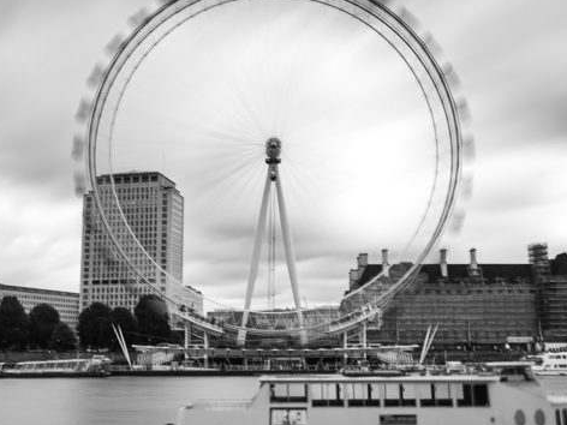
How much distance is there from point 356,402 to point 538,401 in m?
6.83

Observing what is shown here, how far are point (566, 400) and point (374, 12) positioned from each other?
5511 centimetres

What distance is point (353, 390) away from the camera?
30149mm

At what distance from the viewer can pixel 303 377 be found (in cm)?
3152

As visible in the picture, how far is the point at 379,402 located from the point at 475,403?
11.8 ft

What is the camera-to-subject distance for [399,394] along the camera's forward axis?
29833 millimetres

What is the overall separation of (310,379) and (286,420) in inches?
71.1

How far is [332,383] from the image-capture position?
3034 centimetres

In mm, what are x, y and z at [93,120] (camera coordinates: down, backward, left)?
(-9454, -78932, 19563)

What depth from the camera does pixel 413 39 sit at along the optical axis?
256 ft

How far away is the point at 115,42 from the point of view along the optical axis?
77.1 meters

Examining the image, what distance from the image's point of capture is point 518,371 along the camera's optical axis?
3063cm

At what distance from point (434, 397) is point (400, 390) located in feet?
4.22

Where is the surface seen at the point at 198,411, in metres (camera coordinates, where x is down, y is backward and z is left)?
(7.76, -30.27, 3.31)

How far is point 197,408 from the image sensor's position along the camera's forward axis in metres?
30.4

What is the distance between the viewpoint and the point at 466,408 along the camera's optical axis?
2939 cm

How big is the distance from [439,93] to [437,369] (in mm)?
44924

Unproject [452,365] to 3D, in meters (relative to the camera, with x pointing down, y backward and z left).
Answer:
(11.55, -58.78, -12.74)
